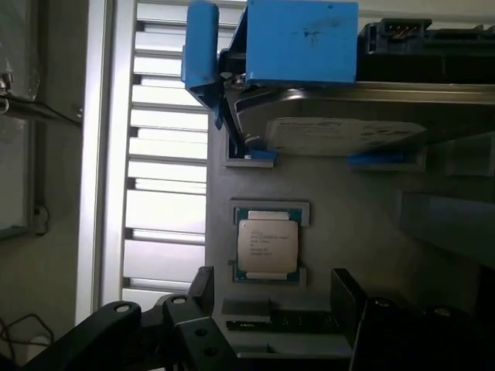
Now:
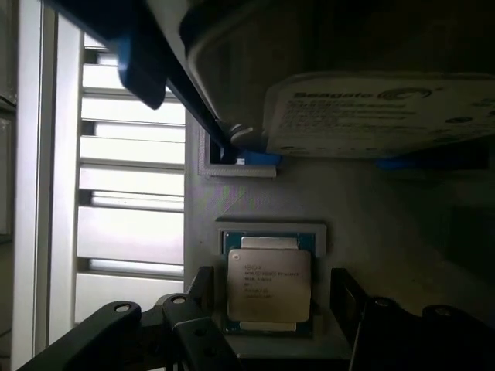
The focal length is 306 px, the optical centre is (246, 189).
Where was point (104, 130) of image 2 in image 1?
[147, 133]
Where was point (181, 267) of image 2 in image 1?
[203, 235]
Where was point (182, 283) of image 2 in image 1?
[203, 248]
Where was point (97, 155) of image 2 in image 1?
[141, 152]
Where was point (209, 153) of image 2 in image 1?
[228, 150]
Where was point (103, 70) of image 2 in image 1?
[146, 89]
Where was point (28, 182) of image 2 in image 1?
[90, 172]
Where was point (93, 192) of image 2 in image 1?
[138, 179]
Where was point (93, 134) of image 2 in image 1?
[138, 136]
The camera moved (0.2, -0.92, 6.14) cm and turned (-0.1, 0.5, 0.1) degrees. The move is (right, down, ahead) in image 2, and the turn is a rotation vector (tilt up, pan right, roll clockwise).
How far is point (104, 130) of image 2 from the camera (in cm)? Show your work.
Same point in image 1: (147, 133)
Lens distortion: small
Corrected for the turn = (147, 133) rotated by (0.1, -0.5, -0.1) degrees = (144, 132)
Disparity in x = 144 - 104 = 40 px
Pixels from centre = 144 - 246 = -102 px
Depth = (focal length * move right - pixels from centre * move ahead) / disparity = (306 * 0.2 - (-102) * 6.14) / 40 = (61.2 - (-626.28)) / 40 = 687.48 / 40 = 17.2 cm
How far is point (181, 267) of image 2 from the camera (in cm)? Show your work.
Same point in image 1: (203, 235)
Lens distortion: small
Corrected for the turn = (203, 235) rotated by (0.1, -0.5, -0.1) degrees = (200, 235)
Disparity in y = 235 - 267 = -32 px
Pixels from centre = 235 - 189 = 46 px
Depth = (focal length * move down - pixels from centre * move ahead) / disparity = (306 * (-0.92) - 46 * 6.14) / (-32) = (-281.52 - 282.44) / (-32) = -563.96 / (-32) = 17.6 cm
